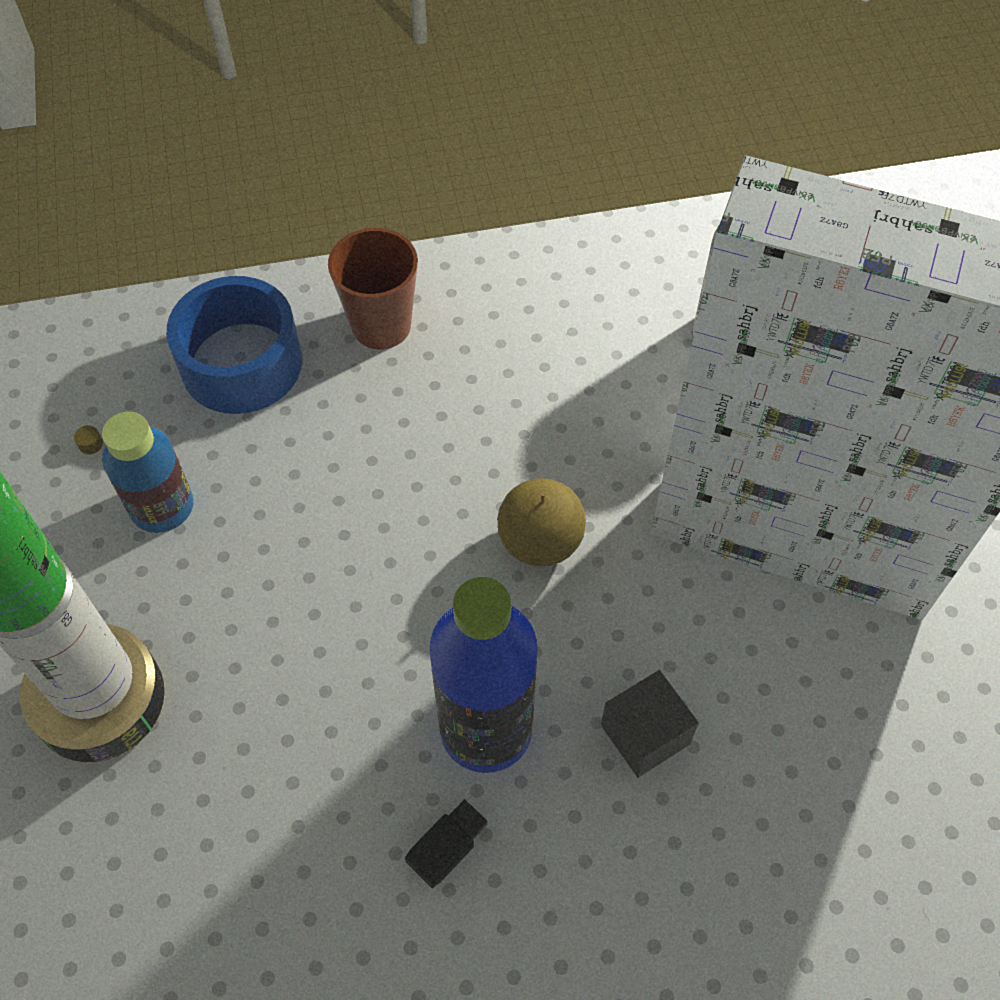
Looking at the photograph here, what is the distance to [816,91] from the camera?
2365 mm

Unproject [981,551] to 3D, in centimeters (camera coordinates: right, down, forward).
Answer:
(33.8, 3.6, 86.9)

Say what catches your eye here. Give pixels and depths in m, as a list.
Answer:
- cube [648, 723]: 0.763 m
- box [841, 390]: 0.670 m

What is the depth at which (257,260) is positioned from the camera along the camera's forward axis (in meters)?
2.160

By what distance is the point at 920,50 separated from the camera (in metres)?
2.421

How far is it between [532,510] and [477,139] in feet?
5.350

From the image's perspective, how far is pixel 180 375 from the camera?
36.60 inches

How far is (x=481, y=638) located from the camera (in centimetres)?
64.1

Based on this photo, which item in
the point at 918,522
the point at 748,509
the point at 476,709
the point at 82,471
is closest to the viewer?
the point at 476,709

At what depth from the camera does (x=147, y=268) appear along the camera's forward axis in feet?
7.059

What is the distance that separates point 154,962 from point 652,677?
1.132ft

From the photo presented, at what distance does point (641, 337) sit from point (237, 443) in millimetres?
319

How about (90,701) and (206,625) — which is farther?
(206,625)

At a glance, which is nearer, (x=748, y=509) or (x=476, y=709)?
(x=476, y=709)

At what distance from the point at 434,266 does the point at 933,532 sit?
0.452 m

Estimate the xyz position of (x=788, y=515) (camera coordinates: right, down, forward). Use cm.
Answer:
(18.5, 1.0, 79.2)

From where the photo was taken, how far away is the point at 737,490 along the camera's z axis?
2.586 ft

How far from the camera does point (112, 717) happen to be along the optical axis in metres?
0.773
